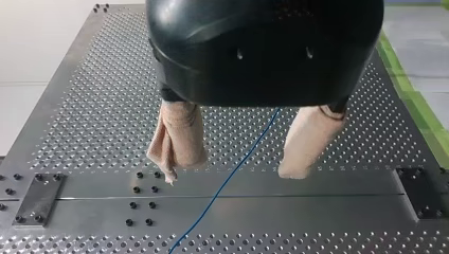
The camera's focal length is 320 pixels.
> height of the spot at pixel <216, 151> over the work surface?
0.0 centimetres
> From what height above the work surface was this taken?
46.2 centimetres
